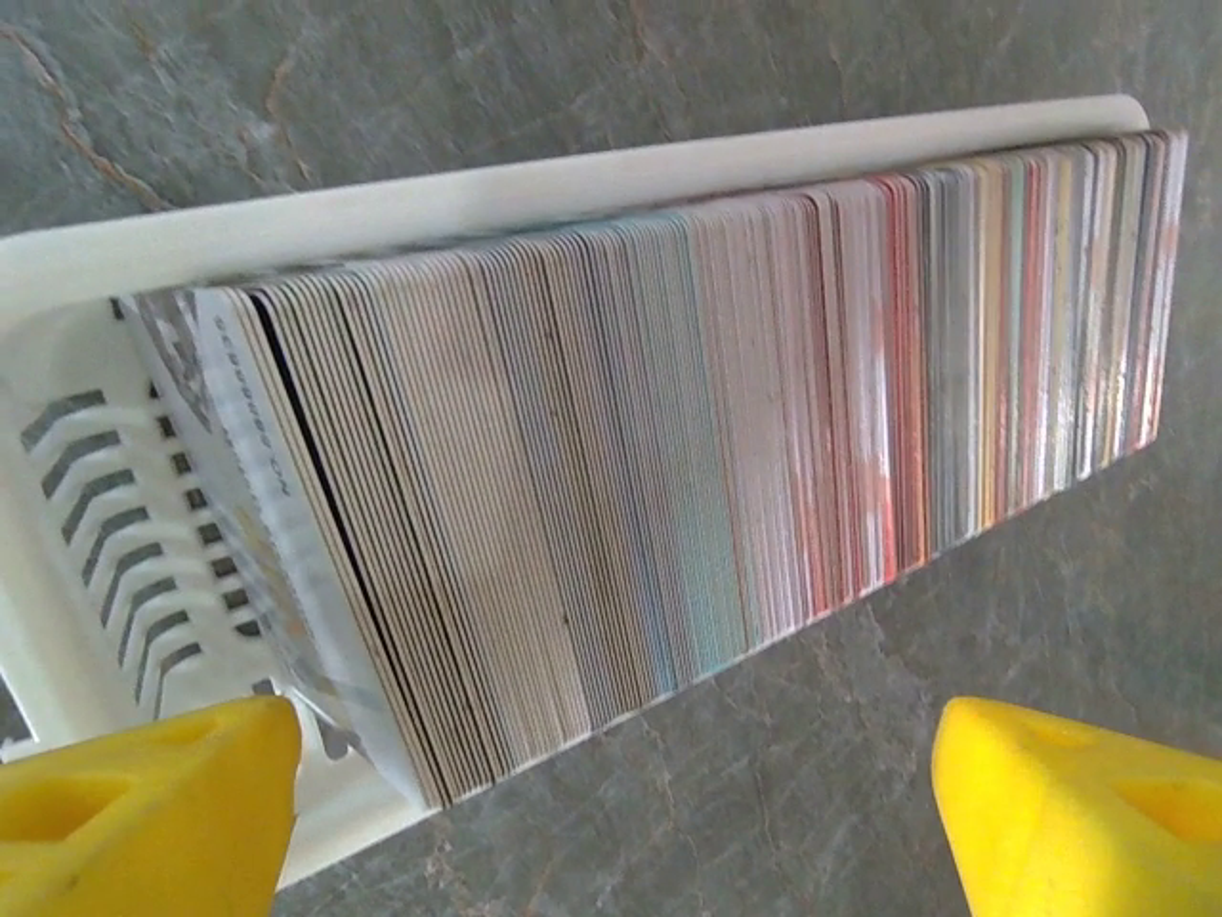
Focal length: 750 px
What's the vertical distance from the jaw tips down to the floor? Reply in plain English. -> The fingertips are 8.5 centimeters off the floor.
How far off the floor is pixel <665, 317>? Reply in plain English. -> Measured up from the floor, pixel <665, 317> is at 5.6 centimeters.
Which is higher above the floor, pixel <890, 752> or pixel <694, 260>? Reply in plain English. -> Of pixel <890, 752> and pixel <694, 260>, pixel <694, 260> is higher.
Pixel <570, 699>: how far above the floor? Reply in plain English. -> Pixel <570, 699> is 5.7 centimeters above the floor.
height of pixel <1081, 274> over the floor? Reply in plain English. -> Relative to the floor, the height of pixel <1081, 274> is 5.7 centimeters.
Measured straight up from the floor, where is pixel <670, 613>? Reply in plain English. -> Relative to the floor, the height of pixel <670, 613> is 5.7 centimeters.
